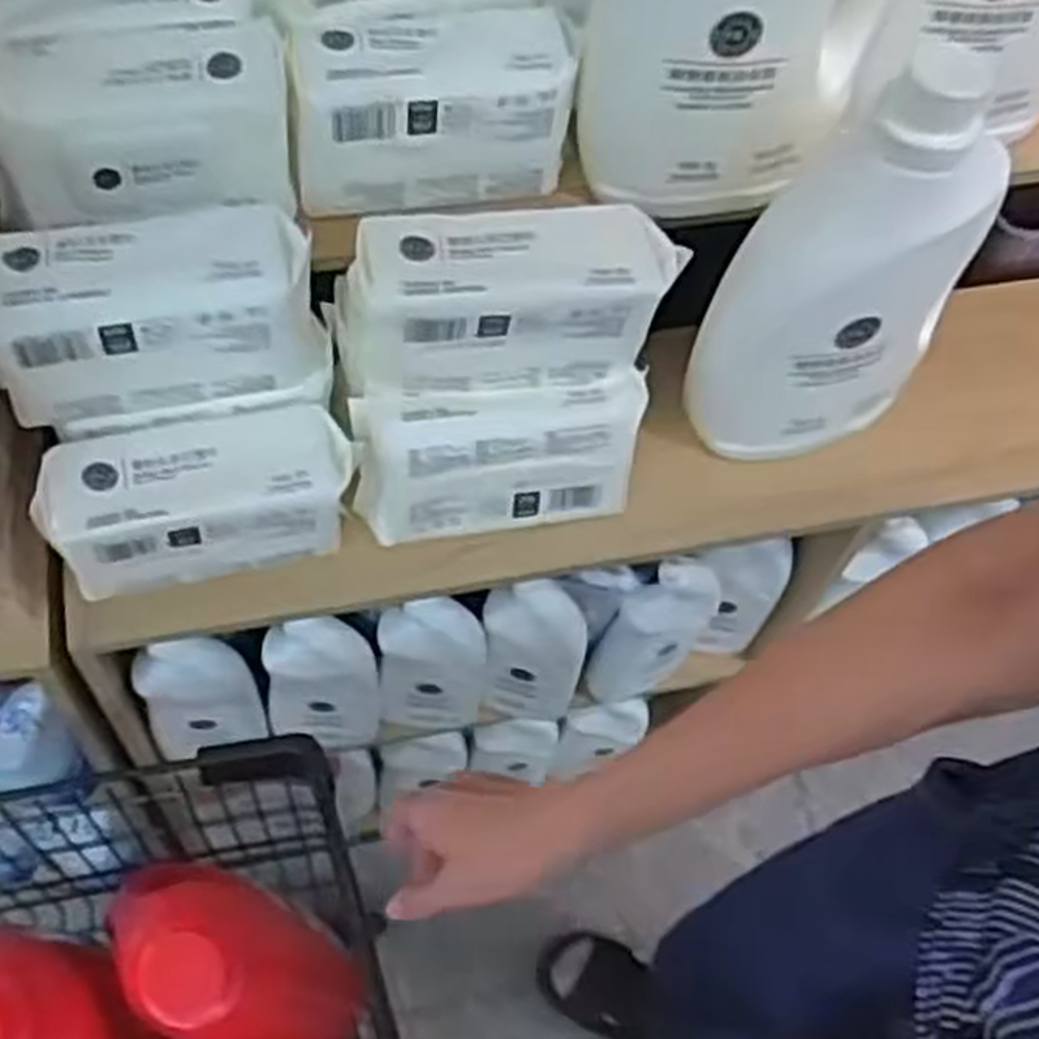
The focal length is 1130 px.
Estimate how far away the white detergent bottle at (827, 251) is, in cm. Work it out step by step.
Endpoints: (970, 49), (730, 459)
True size ≈ 30.9 cm
Size in the image = √((970 − 730)² + (459 − 49)²) = 475 px
Distance from the camera = focal length × true size / size in the image = 1130 × 30.9 / 475 = 73.5 cm
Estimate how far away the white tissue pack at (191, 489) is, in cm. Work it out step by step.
Endpoints: (37, 527), (354, 464)
True size ≈ 21.4 cm
Size in the image = √((354 − 37)² + (527 − 464)²) = 323 px
Distance from the camera = focal length × true size / size in the image = 1130 × 21.4 / 323 = 74.9 cm
